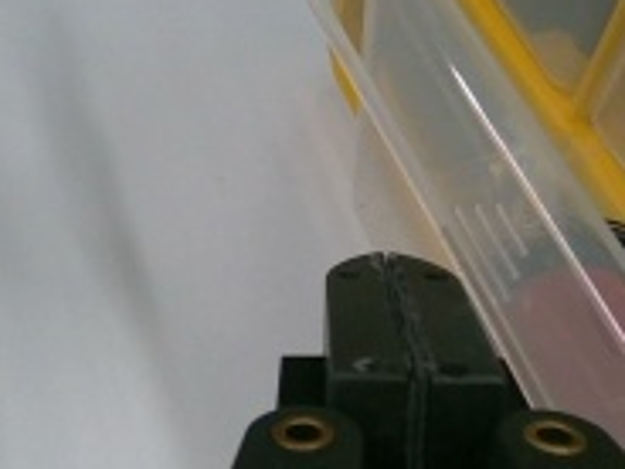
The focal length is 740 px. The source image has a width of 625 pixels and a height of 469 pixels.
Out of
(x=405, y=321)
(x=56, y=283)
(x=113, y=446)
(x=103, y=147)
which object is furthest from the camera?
(x=103, y=147)

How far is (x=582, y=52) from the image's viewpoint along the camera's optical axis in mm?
178

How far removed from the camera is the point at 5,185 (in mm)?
321

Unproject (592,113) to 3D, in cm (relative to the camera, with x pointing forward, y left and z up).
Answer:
(18.3, -6.9, 3.0)

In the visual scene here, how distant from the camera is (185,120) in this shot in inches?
13.46

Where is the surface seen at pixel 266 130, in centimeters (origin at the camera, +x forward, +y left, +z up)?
(34.1, 2.1, 4.7)

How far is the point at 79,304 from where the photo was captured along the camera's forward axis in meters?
0.295

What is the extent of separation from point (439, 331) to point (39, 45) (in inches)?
12.72

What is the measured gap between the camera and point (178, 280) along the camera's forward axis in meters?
0.301

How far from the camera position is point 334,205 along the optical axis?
32.2 centimetres

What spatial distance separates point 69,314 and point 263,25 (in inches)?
6.79

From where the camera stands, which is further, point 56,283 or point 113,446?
point 56,283

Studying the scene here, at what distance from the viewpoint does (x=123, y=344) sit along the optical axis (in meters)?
0.287

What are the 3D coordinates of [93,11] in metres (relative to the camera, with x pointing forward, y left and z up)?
(0.371, 0.109, 0.111)

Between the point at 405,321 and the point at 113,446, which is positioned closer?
the point at 405,321

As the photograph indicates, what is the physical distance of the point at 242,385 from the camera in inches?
10.98

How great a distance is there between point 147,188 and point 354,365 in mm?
253

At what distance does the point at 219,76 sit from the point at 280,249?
0.323 ft

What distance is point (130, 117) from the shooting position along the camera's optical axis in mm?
341

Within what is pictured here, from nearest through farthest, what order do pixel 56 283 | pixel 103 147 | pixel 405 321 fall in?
pixel 405 321 < pixel 56 283 < pixel 103 147

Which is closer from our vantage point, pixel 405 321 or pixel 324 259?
pixel 405 321

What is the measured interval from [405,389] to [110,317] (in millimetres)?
230

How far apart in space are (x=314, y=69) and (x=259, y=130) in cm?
4.4
